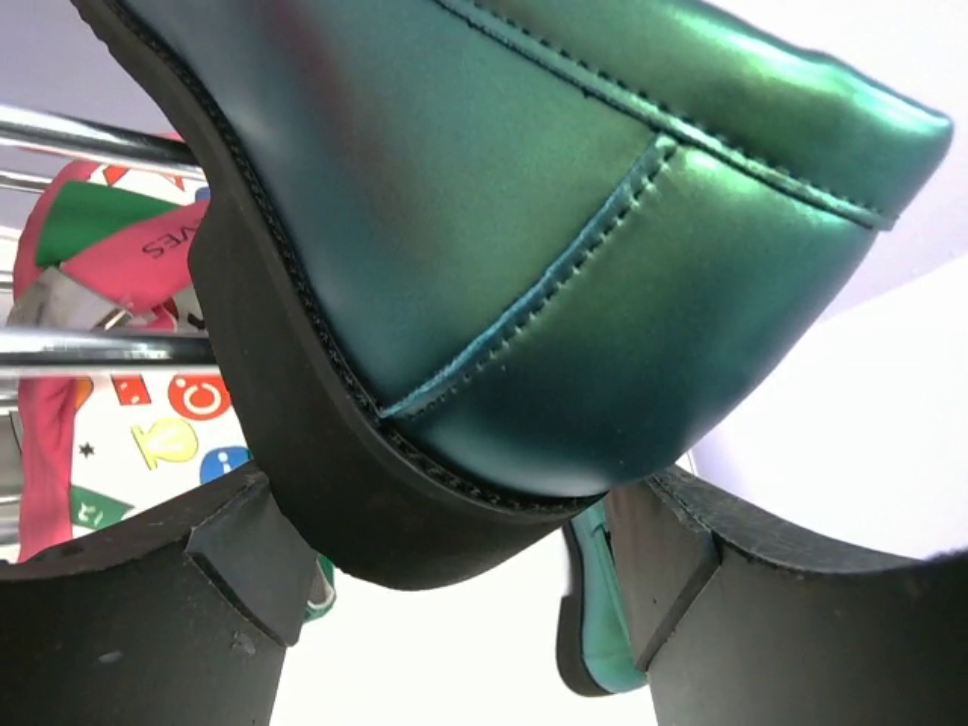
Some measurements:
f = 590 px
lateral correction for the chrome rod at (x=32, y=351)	left
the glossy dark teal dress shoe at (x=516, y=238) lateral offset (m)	right 0.009
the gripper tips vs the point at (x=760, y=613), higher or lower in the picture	higher
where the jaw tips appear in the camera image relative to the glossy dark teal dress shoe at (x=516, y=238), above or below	below
